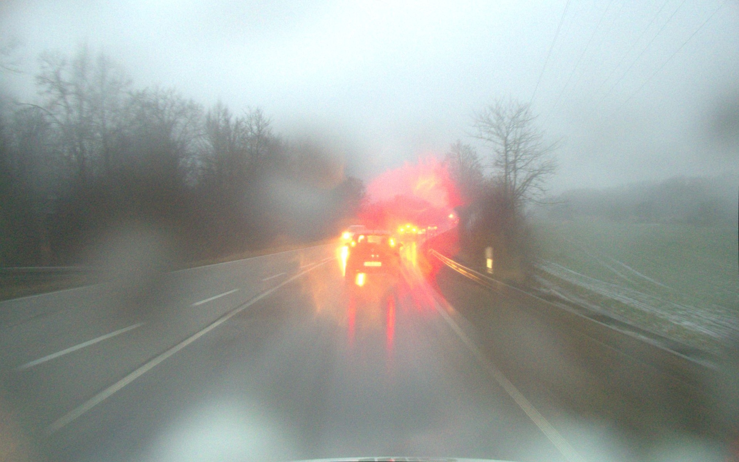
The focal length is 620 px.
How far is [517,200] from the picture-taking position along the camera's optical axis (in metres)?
30.9

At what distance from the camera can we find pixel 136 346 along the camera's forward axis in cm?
808

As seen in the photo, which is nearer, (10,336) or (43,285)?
(10,336)

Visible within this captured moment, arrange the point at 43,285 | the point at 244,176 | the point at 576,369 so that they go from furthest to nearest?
the point at 244,176, the point at 43,285, the point at 576,369

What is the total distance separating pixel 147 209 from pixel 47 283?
13.8m

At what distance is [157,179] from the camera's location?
107ft

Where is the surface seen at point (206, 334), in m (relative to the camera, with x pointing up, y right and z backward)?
(-1.46, -2.42, -8.87)

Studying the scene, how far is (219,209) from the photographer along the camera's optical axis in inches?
1562

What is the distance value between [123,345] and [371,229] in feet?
32.7

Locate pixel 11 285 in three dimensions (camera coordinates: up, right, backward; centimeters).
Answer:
(-130, -848, -1446)

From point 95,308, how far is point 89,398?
6.66 meters

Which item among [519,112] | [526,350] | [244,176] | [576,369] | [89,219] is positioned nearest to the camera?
[576,369]

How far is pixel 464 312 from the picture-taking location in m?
12.0

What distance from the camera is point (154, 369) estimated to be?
22.2 ft

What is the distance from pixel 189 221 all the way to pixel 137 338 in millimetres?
26600

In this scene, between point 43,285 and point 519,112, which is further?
point 519,112

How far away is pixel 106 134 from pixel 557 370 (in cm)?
3857

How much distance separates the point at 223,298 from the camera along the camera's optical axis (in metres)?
13.5

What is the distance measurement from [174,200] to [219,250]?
271 inches

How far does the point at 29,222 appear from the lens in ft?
70.3

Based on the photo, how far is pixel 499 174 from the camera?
2937 cm

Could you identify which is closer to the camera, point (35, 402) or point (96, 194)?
point (35, 402)

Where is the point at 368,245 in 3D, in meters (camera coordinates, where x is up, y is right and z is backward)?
(-0.49, -0.20, -17.37)
